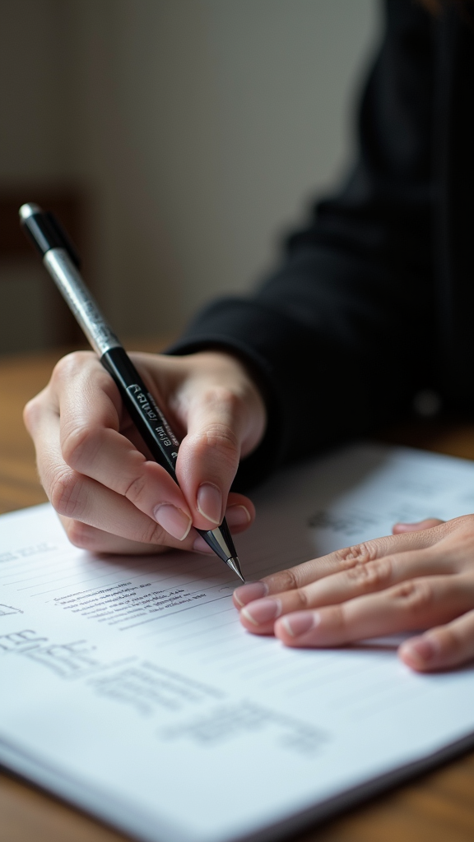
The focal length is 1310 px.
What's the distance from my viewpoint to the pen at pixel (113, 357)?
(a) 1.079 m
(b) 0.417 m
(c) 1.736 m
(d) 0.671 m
(b)

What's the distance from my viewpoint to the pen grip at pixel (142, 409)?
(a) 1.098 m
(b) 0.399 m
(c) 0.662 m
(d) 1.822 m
(b)

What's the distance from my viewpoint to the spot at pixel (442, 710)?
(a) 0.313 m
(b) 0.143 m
(a)

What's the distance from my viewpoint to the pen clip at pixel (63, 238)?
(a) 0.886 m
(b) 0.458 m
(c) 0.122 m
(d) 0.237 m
(b)

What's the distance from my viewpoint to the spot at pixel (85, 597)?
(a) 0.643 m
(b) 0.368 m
(b)

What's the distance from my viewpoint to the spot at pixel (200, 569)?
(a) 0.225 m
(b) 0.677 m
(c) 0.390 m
(c)

